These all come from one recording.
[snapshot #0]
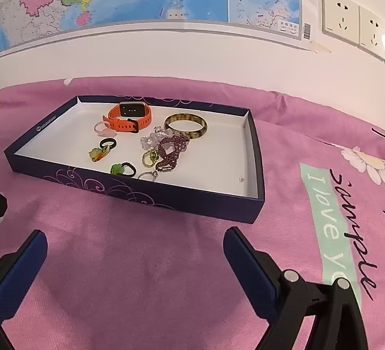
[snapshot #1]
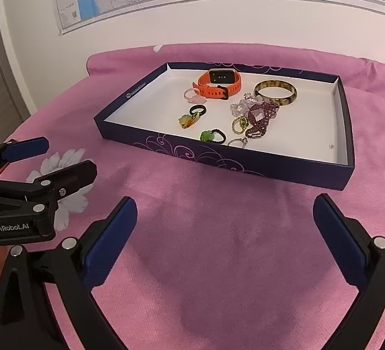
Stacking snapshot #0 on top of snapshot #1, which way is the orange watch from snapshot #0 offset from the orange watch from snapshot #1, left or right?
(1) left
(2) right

1

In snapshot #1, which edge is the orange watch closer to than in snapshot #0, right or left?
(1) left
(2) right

2

